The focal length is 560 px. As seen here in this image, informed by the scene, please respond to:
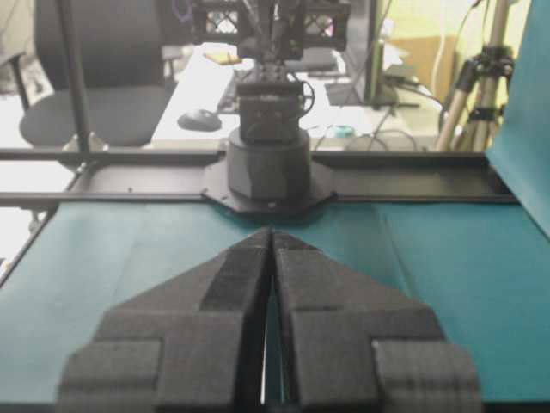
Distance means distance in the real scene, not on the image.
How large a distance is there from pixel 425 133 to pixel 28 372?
1.33m

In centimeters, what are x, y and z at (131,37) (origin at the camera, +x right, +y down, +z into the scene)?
(-50.5, -63.6, 200.6)

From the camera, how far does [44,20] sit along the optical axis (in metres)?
1.98

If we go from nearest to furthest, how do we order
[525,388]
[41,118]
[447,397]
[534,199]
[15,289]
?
[447,397], [525,388], [15,289], [534,199], [41,118]

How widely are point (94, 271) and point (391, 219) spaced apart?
1.292 ft

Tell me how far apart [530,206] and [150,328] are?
0.80 metres

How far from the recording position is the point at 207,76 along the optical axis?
181.3cm

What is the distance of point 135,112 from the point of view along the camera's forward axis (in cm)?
183.6

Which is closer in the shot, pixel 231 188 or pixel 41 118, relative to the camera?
pixel 231 188

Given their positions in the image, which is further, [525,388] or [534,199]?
[534,199]

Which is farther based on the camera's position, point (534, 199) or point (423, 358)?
point (534, 199)

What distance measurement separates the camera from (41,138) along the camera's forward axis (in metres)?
1.72

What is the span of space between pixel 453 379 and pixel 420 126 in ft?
5.43

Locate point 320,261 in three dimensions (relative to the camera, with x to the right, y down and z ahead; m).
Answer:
(0.011, 0.010, 0.123)

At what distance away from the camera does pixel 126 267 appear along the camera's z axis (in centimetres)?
66.2

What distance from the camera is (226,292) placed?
0.355 ft

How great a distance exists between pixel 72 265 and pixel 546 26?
2.116ft

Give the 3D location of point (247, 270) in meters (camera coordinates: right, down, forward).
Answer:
(-0.005, 0.012, 0.125)

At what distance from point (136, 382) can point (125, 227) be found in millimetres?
689

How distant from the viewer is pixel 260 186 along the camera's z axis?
30.03 inches

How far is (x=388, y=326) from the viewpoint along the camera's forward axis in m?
0.08

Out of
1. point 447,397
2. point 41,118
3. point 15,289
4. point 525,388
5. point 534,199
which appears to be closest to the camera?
point 447,397

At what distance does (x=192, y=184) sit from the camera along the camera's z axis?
2.857 ft
